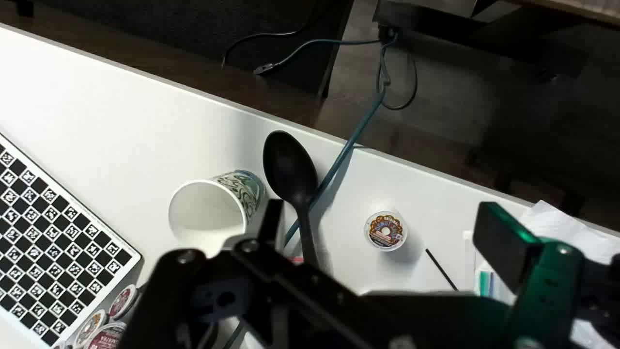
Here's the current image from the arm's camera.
Please check if the coffee pod's width goes beyond 6 cm.

nope

Is the black-and-white patterned board nearer to the camera than the coffee pod, or the other way round?

the coffee pod

How much distance lies between the black spoon near x=290, y=169 and the coffee pod near x=386, y=231, point to point? No need to be exact.

13 cm

